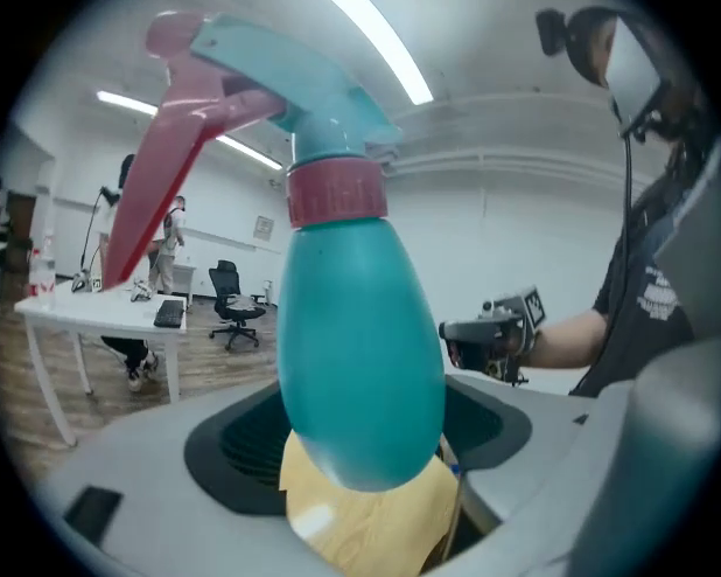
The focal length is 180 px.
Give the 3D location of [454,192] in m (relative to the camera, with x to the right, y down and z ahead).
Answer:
(1.463, -1.514, 2.351)

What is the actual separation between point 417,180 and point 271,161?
2.780 meters

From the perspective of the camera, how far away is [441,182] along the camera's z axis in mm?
2478

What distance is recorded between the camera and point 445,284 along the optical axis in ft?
7.755

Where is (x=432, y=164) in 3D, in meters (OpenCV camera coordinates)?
(0.987, -1.731, 2.036)

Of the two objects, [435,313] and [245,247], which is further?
[245,247]

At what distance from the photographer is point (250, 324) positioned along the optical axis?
3.190 m

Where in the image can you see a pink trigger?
[168, 157]

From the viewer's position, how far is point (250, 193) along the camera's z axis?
3.998m

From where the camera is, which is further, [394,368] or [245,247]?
[245,247]

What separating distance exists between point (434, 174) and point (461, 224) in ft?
3.516

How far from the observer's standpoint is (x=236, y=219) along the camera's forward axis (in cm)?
391.5

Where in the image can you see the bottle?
(359, 354)

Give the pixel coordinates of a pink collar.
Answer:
(336, 195)

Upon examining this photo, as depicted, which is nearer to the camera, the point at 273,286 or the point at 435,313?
the point at 435,313

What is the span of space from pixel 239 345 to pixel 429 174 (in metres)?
4.092

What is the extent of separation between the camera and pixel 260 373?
1.783 m

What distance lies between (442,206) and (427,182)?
0.560m

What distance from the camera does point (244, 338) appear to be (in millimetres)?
2518

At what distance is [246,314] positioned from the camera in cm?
228.1
